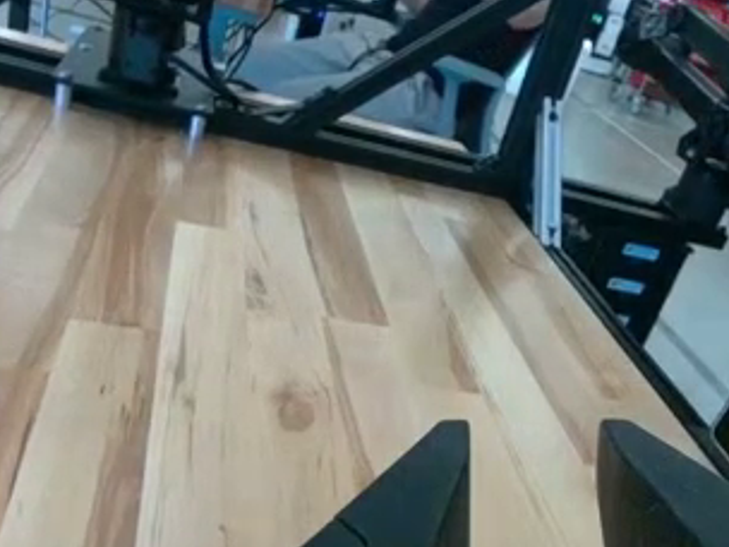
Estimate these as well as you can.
1. From where this photo was taken, how far away is point <334, 99>? Report lengths in centimeters.
73.3
2. From where this photo was taken, how far away is point <423, 507>? Report lengths in centimeters.
7.6
3. From where this photo was taken, how far away is point <351, 123>? Report lengths in centimeters.
77.7
4. From where this photo was taken, how far away is point <423, 248>? Report lengths in centimeters.
61.8
